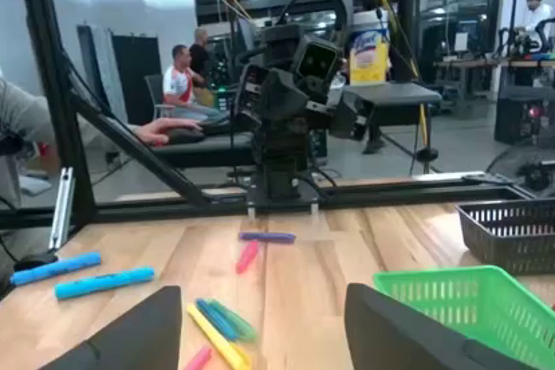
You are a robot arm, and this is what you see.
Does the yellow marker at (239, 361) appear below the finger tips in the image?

yes

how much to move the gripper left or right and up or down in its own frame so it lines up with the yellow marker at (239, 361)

right by 0.001 m; down by 0.182 m

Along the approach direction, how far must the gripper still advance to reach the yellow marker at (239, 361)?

0.213 m

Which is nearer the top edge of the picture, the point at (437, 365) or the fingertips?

the fingertips

